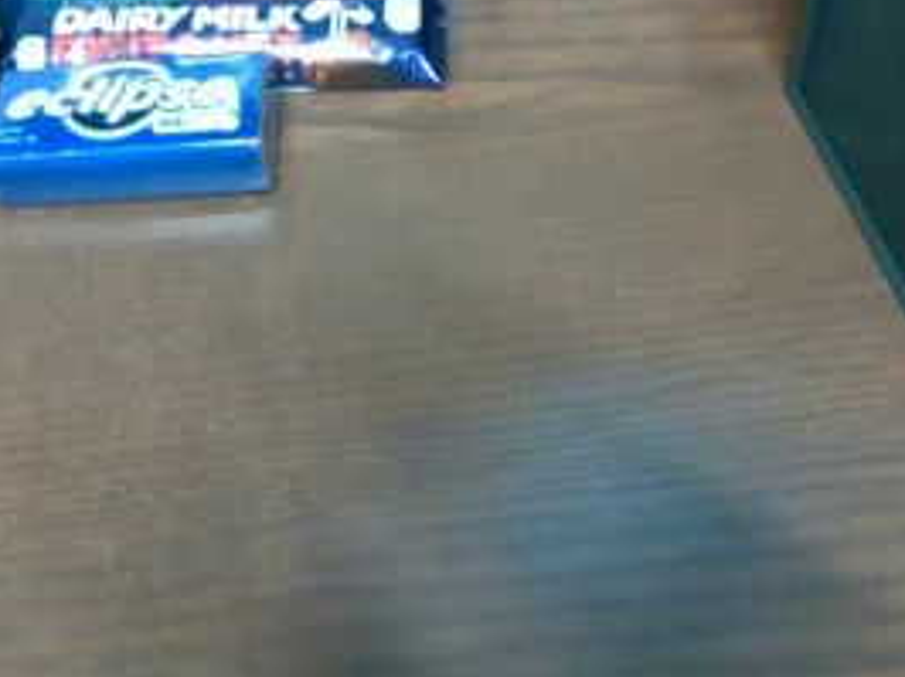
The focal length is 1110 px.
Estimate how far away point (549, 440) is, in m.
0.251
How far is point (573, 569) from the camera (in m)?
0.230
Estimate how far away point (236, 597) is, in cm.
23.1
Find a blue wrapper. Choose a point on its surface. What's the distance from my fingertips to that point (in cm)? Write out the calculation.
Where the fingertips would meet: at (421, 621), depth ≈ 9.5 cm
Blue wrapper: at (120, 130), depth ≈ 29.6 cm
Forward = object depth - fingertip depth = 29.6 - 9.5 = 20.1 cm
Right of the fingertips ≈ -8.3 cm
Down from the fingertips ≈ -6.0 cm
Distance = √(forward² + right² + down²) = √(20.1² + (-8.3)² + (-6.0)²) = 22.6 cm
